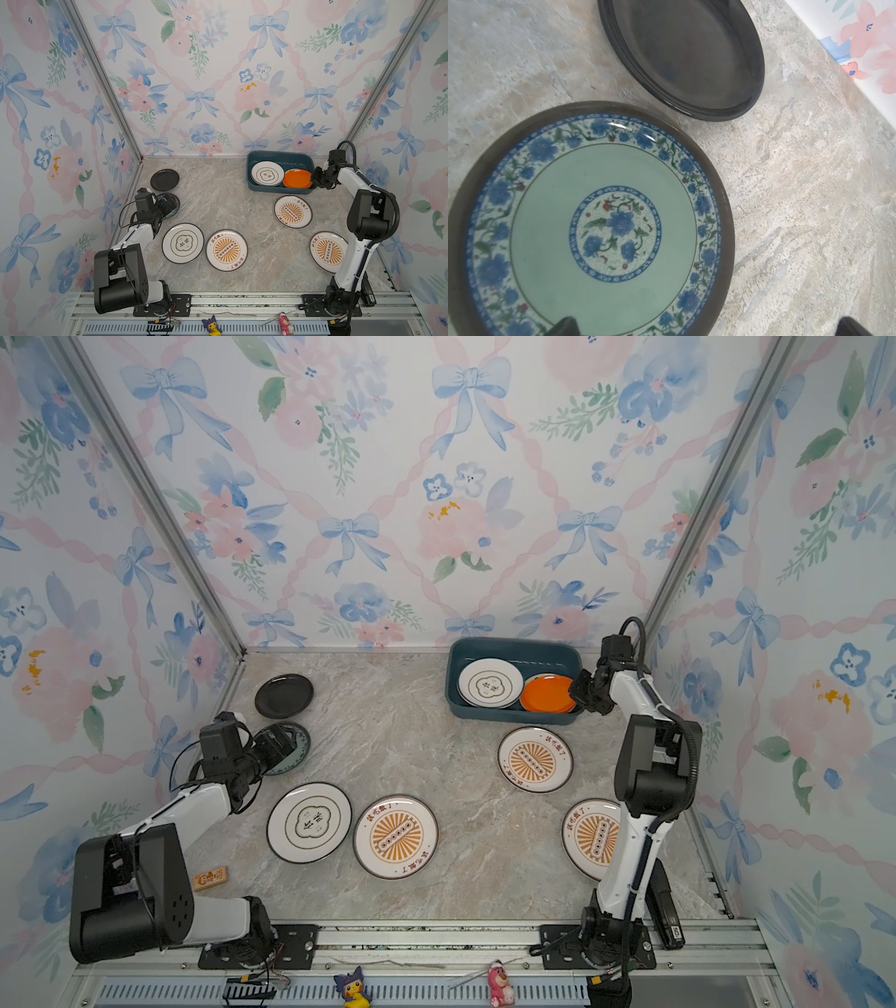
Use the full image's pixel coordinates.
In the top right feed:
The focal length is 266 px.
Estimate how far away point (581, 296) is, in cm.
14.7
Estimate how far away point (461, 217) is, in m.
0.116
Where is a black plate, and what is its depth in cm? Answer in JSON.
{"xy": [682, 28], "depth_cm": 22.6}
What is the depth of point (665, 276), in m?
0.174
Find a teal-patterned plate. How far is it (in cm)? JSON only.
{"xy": [604, 230], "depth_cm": 16.2}
